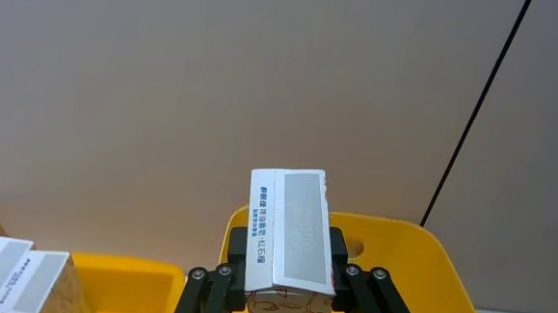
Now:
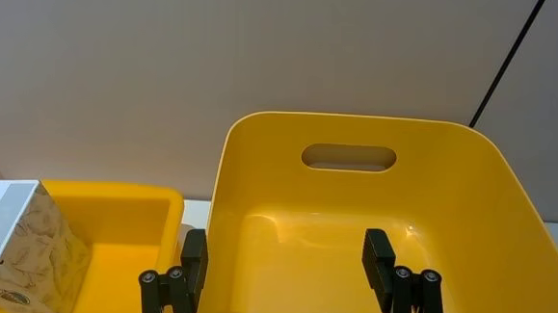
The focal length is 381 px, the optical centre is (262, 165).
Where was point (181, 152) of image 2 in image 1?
[183, 234]
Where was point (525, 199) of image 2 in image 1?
[461, 288]
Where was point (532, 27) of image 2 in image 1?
[458, 157]
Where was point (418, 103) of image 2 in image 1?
[379, 206]
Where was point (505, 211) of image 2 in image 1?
[448, 297]
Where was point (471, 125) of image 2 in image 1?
[422, 225]
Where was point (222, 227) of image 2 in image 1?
hidden
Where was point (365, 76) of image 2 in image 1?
[338, 183]
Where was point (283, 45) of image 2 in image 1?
[276, 157]
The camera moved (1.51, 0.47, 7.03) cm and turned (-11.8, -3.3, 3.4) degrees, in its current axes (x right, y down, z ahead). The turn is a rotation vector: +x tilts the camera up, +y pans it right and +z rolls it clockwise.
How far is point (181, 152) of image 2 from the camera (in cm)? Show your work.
Match in image 1: (183, 234)
Lens distortion: small
Corrected for the turn = (183, 234) rotated by (11.8, 3.3, -3.4) degrees = (209, 158)
Disparity in x = 209 - 181 = 28 px
Pixels from centre = 209 - 262 = -53 px
Depth = (focal length * move right - pixels from centre * move ahead) / disparity = (381 * 1.51 - (-53) * 7.03) / 28 = (575.31 - (-372.59)) / 28 = 947.9 / 28 = 33.9 cm
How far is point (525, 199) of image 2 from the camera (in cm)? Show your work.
Match in image 1: (461, 288)
Lens distortion: small
Corrected for the turn = (461, 288) rotated by (11.8, 3.3, -3.4) degrees = (486, 196)
Disparity in x = 486 - 525 = -39 px
Pixels from centre = 486 - 262 = 224 px
Depth = (focal length * move right - pixels from centre * move ahead) / disparity = (381 * 1.51 - 224 * 7.03) / (-39) = (575.31 - 1574.72) / (-39) = -999.41 / (-39) = 25.6 cm
